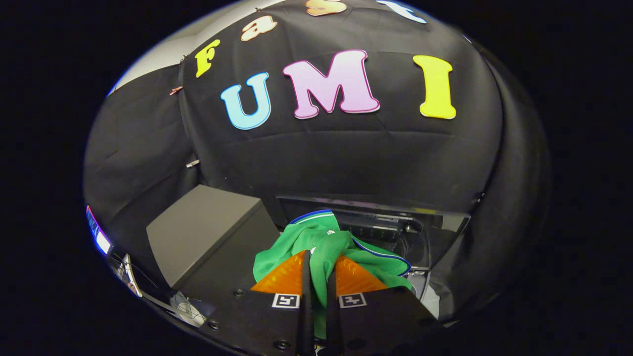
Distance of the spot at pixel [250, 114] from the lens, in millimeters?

approximately 678 millimeters

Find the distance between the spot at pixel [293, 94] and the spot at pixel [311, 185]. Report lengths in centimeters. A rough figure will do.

approximately 51 centimeters

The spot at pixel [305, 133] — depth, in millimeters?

approximately 670 millimeters

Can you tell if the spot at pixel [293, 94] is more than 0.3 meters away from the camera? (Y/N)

Y

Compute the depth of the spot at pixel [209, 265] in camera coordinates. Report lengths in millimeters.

approximately 220 millimeters

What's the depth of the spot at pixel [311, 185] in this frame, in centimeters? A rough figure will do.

approximately 84 centimeters

